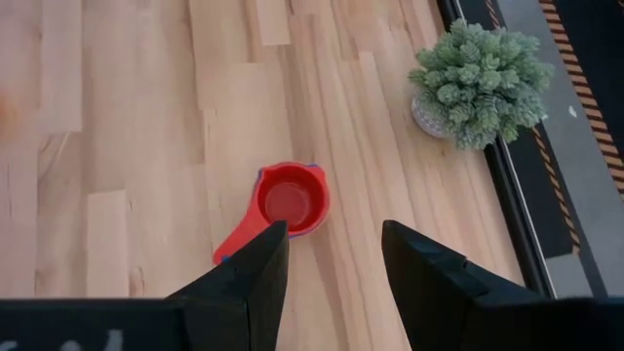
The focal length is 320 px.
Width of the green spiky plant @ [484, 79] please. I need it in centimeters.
Around 15.3 centimeters, I'd say.
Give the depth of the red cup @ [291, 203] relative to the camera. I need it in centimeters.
Approximately 38.3 centimeters.
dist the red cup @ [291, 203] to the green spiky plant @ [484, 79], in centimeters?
They're about 24.9 centimeters apart.
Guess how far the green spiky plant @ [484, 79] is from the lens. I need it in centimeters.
That's 32.1 centimeters.
